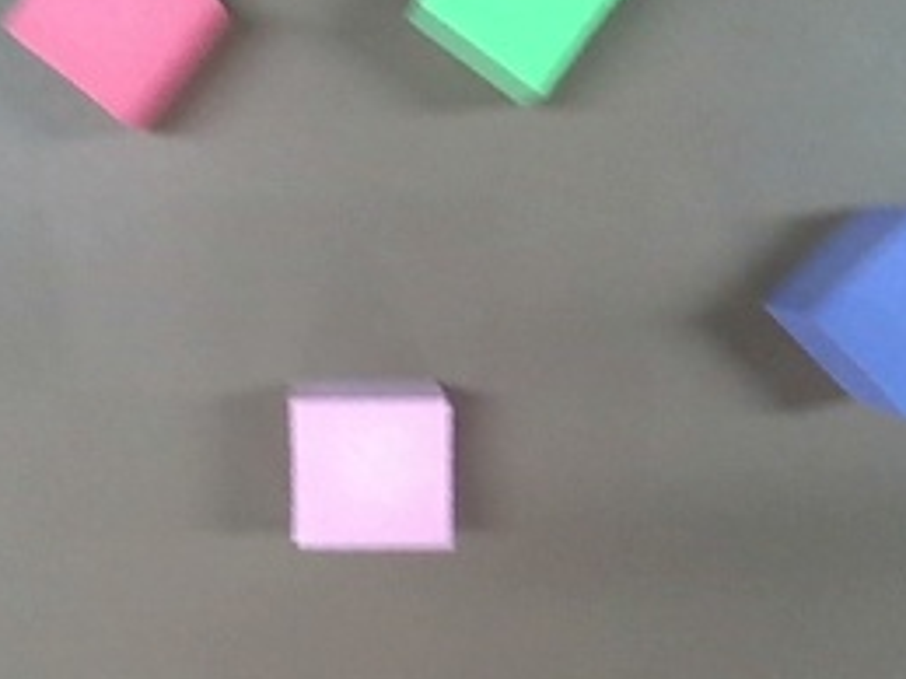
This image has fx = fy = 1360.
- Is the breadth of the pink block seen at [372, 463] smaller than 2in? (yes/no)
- No.
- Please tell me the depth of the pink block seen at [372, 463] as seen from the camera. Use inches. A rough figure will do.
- 21in.
